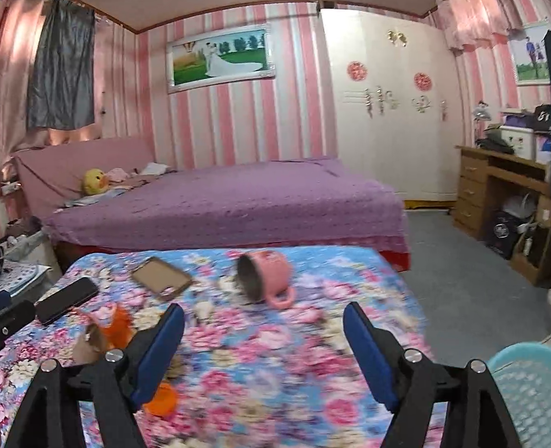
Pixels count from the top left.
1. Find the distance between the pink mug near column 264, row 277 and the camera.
It's about 0.35 m away.
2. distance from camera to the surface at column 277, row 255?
Maybe 0.39 m.
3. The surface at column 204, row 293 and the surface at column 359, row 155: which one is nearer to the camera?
Pretty sure it's the surface at column 204, row 293.
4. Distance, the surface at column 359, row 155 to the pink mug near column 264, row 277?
~2.23 m
